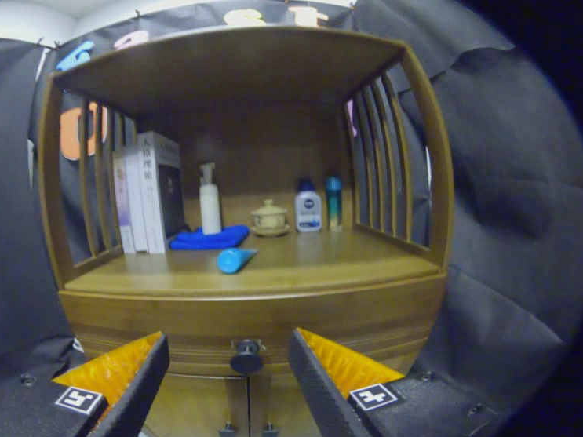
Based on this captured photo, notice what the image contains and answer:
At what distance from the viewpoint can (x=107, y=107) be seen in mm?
379

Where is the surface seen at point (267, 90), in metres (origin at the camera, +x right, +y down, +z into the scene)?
(-0.032, -0.321, 0.485)

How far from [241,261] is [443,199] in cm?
29.4

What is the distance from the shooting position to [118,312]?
238 millimetres

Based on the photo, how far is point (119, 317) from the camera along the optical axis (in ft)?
0.78

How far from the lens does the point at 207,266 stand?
350mm

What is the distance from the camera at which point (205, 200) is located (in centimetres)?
54.1

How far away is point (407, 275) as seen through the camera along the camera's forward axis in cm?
29.3

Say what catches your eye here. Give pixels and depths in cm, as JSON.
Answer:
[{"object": "white pump bottle", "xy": [209, 201], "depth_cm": 54.2}, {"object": "blue tube", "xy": [235, 259], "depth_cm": 31.5}, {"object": "countertop", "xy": [316, 267], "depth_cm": 34.1}, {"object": "folded blue cloth", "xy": [209, 242], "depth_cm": 46.2}, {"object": "small lidded cup", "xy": [269, 218], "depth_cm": 53.6}]

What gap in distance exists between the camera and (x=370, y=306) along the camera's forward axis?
0.28 metres

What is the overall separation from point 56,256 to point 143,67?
37.2 cm

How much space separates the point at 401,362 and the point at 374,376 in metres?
0.30

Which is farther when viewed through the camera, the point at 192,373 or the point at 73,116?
the point at 73,116

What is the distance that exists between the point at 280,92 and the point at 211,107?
0.18m

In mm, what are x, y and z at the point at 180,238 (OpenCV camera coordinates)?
(-217, 45, 462)

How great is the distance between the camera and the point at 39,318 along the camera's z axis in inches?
22.91

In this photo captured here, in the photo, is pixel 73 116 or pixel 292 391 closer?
pixel 292 391

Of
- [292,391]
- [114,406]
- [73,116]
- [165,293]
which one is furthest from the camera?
[73,116]
